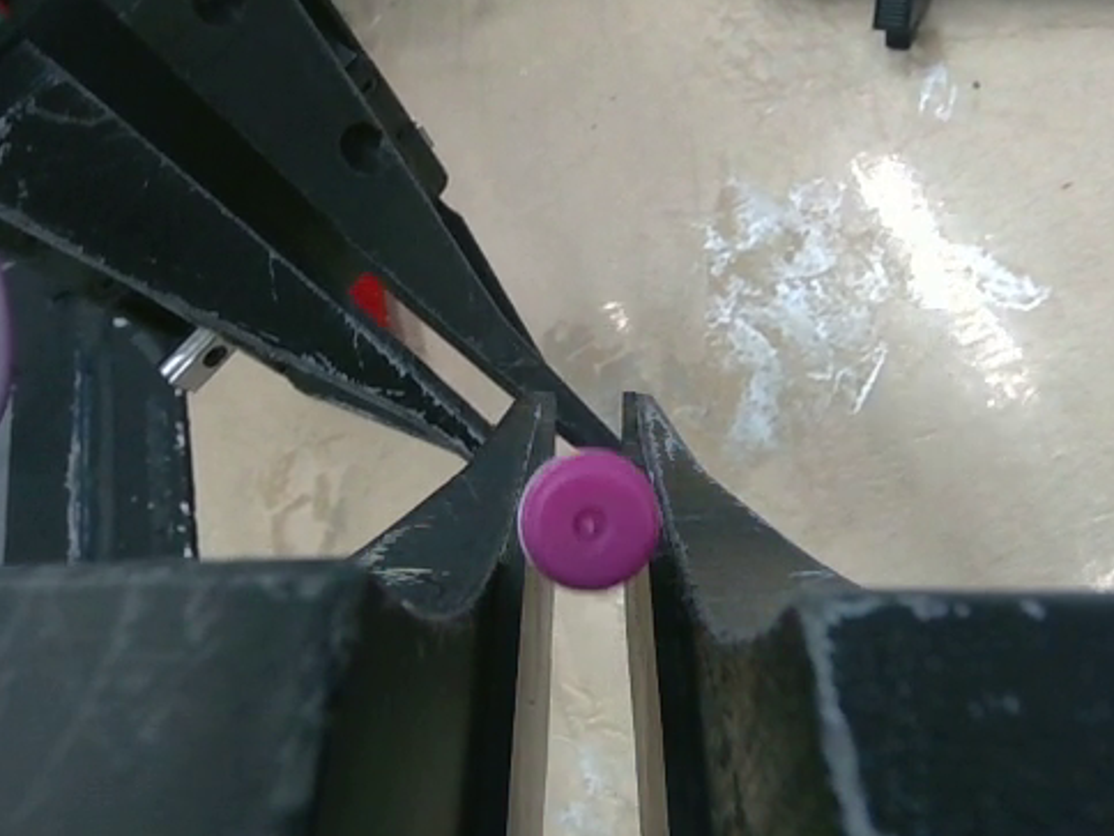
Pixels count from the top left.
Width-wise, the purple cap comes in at 13 mm.
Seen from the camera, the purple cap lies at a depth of 84 mm.
